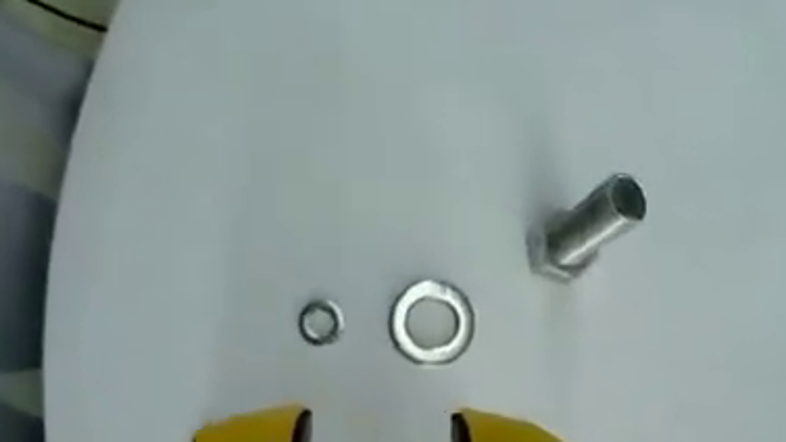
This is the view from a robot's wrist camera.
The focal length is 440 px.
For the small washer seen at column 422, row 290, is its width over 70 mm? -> no
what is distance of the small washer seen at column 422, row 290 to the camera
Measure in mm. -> 184
